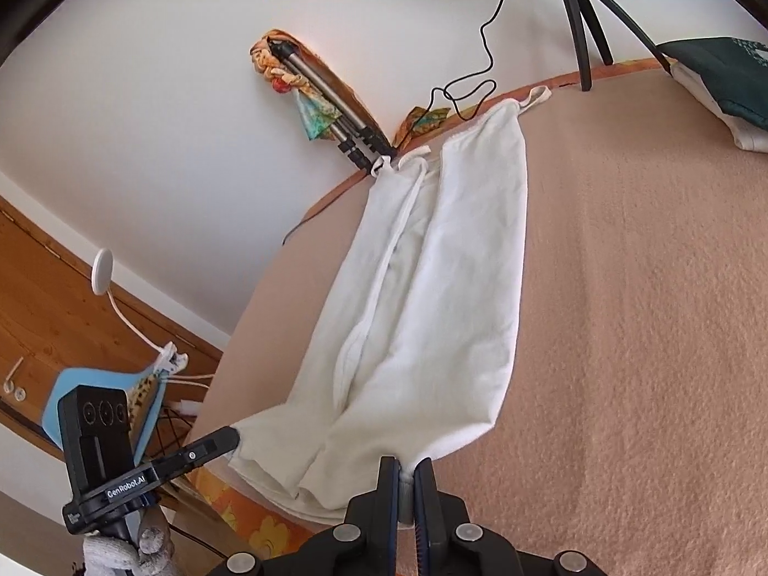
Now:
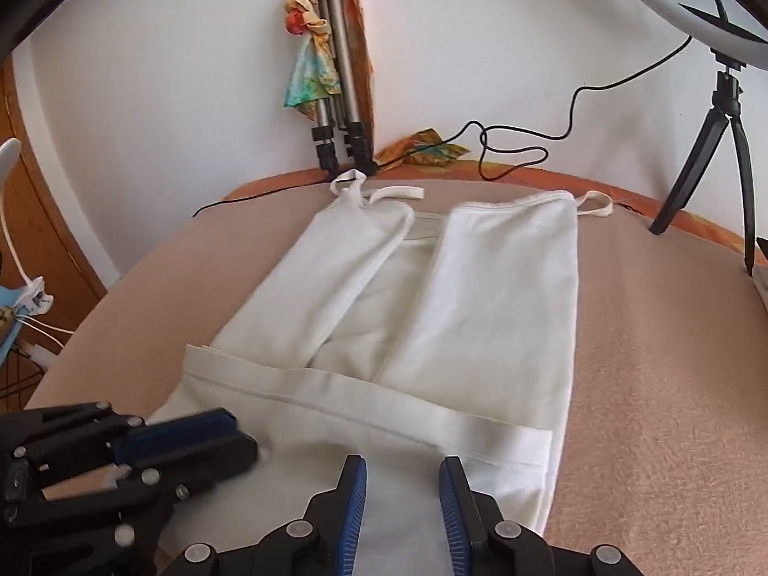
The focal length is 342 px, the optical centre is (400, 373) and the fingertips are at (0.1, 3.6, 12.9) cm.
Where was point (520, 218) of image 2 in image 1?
[482, 130]
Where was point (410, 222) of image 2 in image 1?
[425, 167]
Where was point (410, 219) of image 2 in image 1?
[425, 165]
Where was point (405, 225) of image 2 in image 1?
[422, 170]
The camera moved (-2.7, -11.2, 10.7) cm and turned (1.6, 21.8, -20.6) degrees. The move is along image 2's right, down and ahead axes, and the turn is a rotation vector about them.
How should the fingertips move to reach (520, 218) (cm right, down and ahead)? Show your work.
Same point in image 1: (482, 130)
Lens distortion: too large to triangulate
Estimated depth ~ 20.8 cm
Right of the camera ~ 8.3 cm
Down from the camera ~ -10.7 cm
From the fingertips = (right, down, depth) - fingertips = (8.3, -10.7, 20.8) - (0.1, 3.6, 12.9) = (8.2, -14.3, 7.9) cm
Between the fingers? no
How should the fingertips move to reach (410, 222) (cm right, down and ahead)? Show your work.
Same point in image 1: (425, 167)
Lens distortion: too large to triangulate
Estimated depth ~ 23.6 cm
Right of the camera ~ 0.7 cm
Down from the camera ~ -11.2 cm
From the fingertips = (right, down, depth) - fingertips = (0.7, -11.2, 23.6) - (0.1, 3.6, 12.9) = (0.6, -14.8, 10.7) cm
Between the fingers? no
